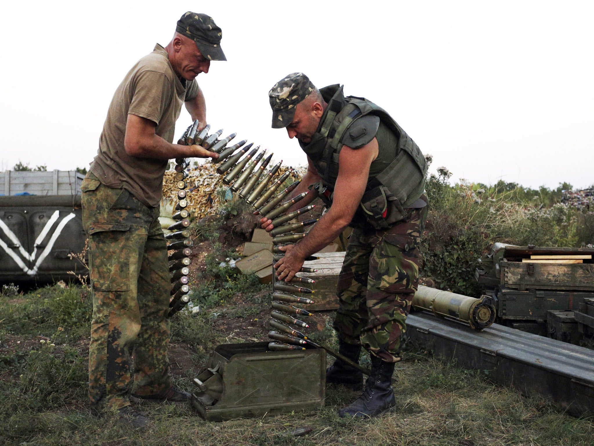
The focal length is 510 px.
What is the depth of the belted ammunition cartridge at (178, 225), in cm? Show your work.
Edges: (167, 229), (189, 221)
Real span ≈ 21.9 cm
Span in the image = sqrt((189 - 167)^2 + (229 - 221)^2) = 23 px
Depth = focal length * real span / span in the image = 510 * 21.9 / 23 = 485.6 cm
